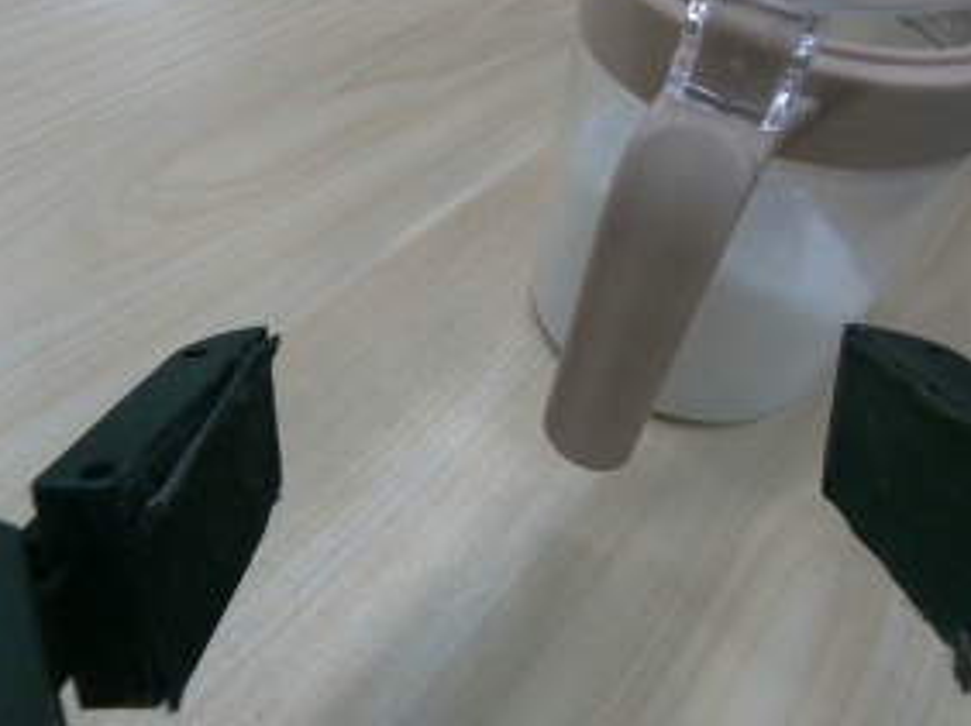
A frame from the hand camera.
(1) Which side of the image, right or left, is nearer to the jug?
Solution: Right.
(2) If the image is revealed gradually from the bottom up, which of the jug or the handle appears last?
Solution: The jug.
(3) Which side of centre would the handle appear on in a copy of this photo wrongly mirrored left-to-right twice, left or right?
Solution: Right.
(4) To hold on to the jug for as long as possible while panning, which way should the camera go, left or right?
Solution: Right.
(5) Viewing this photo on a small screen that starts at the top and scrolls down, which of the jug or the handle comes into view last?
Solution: The handle.
